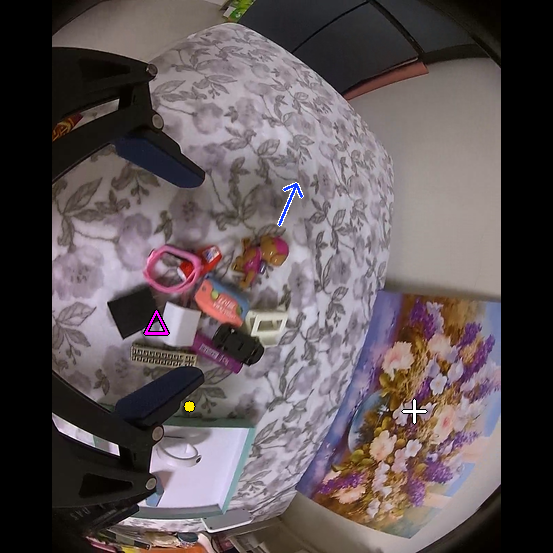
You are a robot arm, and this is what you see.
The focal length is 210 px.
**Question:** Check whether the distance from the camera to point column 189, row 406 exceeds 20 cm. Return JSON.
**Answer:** {"result": true}

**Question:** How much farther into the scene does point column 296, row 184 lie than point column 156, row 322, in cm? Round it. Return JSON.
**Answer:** {"result_cm": 13}

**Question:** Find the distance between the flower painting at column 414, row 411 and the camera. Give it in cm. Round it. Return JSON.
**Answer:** {"result_cm": 29}

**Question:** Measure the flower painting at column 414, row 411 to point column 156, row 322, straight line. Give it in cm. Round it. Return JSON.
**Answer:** {"result_cm": 49}

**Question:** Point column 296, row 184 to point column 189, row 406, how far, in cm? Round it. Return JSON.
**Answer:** {"result_cm": 38}

